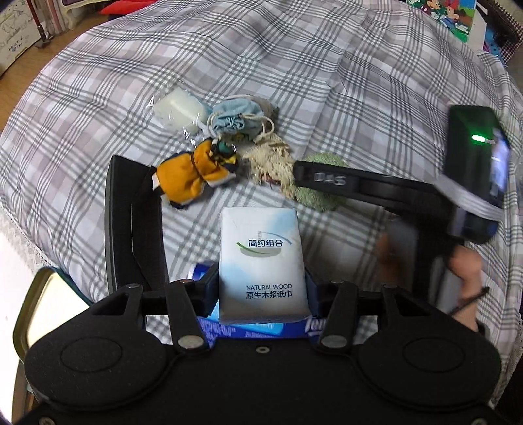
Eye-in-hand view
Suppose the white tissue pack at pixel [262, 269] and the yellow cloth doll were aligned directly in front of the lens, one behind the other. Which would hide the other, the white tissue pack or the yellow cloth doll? The white tissue pack.
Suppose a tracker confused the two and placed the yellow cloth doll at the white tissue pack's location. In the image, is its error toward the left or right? Right.
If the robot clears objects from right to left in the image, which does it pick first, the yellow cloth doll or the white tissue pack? The white tissue pack.
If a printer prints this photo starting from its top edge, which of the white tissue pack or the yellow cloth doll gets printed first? The yellow cloth doll.
